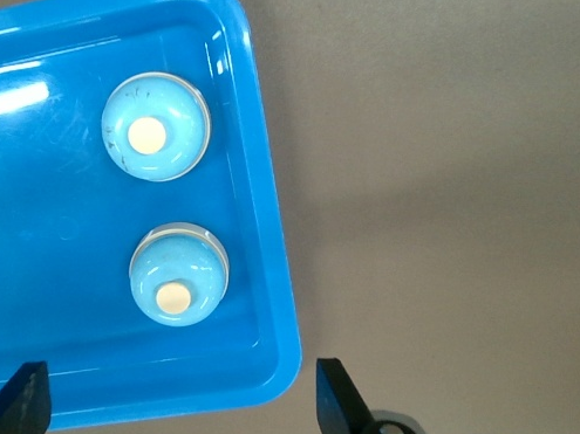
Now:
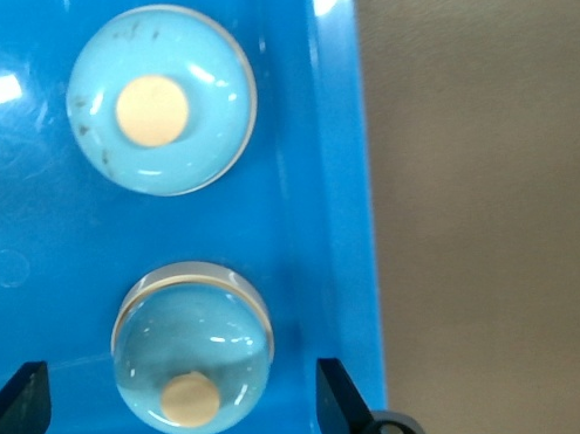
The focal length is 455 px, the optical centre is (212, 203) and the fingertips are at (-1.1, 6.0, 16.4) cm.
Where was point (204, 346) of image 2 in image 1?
[182, 268]
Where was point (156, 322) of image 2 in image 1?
[155, 255]
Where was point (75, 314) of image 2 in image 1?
[107, 256]
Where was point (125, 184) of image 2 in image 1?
[135, 175]
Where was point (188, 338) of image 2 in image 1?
[173, 264]
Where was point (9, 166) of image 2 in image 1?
[66, 165]
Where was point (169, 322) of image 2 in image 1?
[162, 255]
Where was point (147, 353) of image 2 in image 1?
[149, 273]
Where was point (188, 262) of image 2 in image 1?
[175, 222]
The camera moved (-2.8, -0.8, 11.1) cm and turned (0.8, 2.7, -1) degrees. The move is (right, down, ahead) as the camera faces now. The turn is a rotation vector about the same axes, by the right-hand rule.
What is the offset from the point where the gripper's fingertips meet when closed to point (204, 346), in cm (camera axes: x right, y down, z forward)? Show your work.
Same point in image 1: (182, 268)
Lens distortion: small
Corrected for the turn = (182, 268) rotated by (-0.8, -2.7, 1) degrees = (159, 274)
Shift in y = 274 − 346 = -72 px
Pixels from centre = 274 − 203 = 71 px
Depth = (focal length × move down − pixels from centre × move ahead) ÷ shift = (455 × (-0.8) − 71 × 11.1) ÷ (-72) = (-364 − 788.1) ÷ (-72) = -1152.1 ÷ (-72) = 16.0 cm
Right of the camera = (x − centre x) × depth ÷ focal length = (204 − 212) × 16.0 ÷ 455 = -0.3 cm
Down from the camera = (y − centre y) × depth ÷ focal length = (346 − 203) × 16.0 ÷ 455 = 5.0 cm
Offset = (right, down, depth) − fingertips = (-0.3, 5.0, 16.0) − (-1.1, 6.0, 16.4) = (0.8, -1.0, -0.4) cm
Between the fingers? yes
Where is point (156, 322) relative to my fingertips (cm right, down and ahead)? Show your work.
Same point in image 1: (155, 255)
Lens distortion: small
Corrected for the turn = (155, 255) rotated by (-0.8, -2.7, 1) degrees = (132, 261)
Shift in y = 261 − 322 = -61 px
Pixels from centre = 261 − 203 = 58 px
Depth = (focal length × move down − pixels from centre × move ahead) ÷ shift = (455 × (-0.8) − 58 × 11.1) ÷ (-61) = (-364 − 643.8) ÷ (-61) = -1007.8 ÷ (-61) = 16.5 cm
Right of the camera = (x − centre x) × depth ÷ focal length = (156 − 212) × 16.5 ÷ 455 = -2.0 cm
Down from the camera = (y − centre y) × depth ÷ focal length = (322 − 203) × 16.5 ÷ 455 = 4.3 cm
Offset = (right, down, depth) − fingertips = (-2.0, 4.3, 16.5) − (-1.1, 6.0, 16.4) = (-0.9, -1.7, 0.1) cm
Between the fingers? maybe
